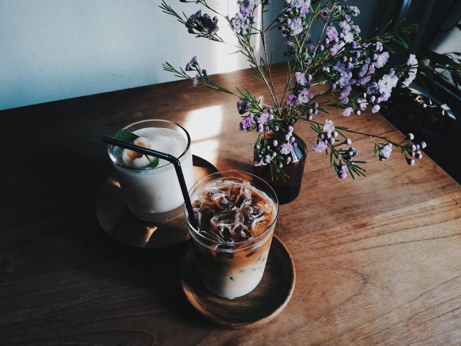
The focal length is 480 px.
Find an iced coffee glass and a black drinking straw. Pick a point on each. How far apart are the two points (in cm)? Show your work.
Iced coffee glass: pixel (232, 230), depth ≈ 43.3 cm
Black drinking straw: pixel (163, 157), depth ≈ 42.9 cm
Difference in the image plane ≈ 9.0 cm
Depth difference = 43.3 - 42.9 = 0.4 cm
Straight-line distance = √(difference in the image plane² + depth difference²) = √(9.0² + 0.4²) = 9.0 cm
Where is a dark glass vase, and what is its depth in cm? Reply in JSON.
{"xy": [291, 169], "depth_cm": 51.5}
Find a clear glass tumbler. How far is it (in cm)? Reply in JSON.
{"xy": [232, 256], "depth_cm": 42.4}
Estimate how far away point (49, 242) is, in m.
0.516
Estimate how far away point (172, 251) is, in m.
0.501
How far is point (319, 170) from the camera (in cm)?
59.1
